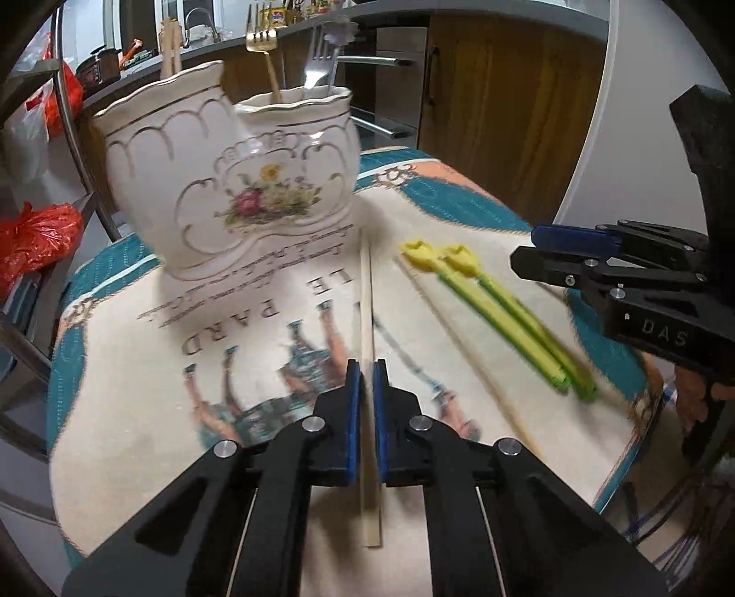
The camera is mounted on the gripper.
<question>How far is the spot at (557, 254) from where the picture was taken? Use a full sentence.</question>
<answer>The image puts the spot at (557, 254) at a depth of 0.116 metres.</answer>
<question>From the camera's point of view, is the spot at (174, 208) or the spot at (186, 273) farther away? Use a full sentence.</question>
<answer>Between the spot at (186, 273) and the spot at (174, 208), the object deeper in the scene is the spot at (186, 273).</answer>
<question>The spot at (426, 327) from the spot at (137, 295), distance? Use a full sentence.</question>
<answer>A string stretched from the spot at (426, 327) to the spot at (137, 295) would measure 0.203 metres.</answer>
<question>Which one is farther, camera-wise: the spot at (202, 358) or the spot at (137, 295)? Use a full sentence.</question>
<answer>Looking at the spot at (202, 358) and the spot at (137, 295), the one further back is the spot at (137, 295).</answer>
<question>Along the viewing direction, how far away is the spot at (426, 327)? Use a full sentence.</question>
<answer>Relative to the camera, the spot at (426, 327) sits at a depth of 0.151 metres.</answer>
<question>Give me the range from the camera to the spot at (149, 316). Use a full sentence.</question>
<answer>In this image, the depth of the spot at (149, 316) is roughly 0.149 metres.</answer>
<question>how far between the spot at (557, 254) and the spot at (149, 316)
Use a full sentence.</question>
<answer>Between the spot at (557, 254) and the spot at (149, 316), the distance is 0.245 metres.</answer>
